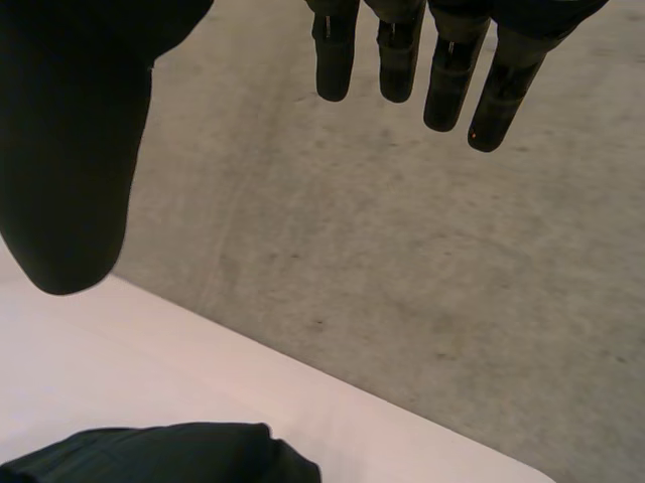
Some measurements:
So how far away from us is the surface at (370,87) in this picture, in cm?
Answer: ~61.2 cm
Depth of the surface at (354,207) from the viewer, in cm?
Answer: ~63.6 cm
Could you estimate how far the surface at (556,370) is from the camera, in cm?
Answer: ~59.5 cm
